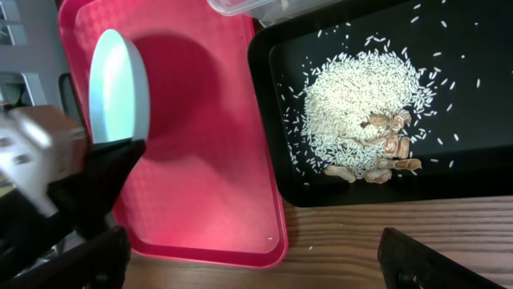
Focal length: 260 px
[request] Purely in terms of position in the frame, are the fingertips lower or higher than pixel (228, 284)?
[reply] higher
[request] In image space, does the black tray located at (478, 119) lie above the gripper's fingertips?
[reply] yes
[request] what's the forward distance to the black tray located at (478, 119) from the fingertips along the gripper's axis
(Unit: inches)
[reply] 6.0
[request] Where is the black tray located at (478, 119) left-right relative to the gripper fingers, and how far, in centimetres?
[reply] 20.3 to the right
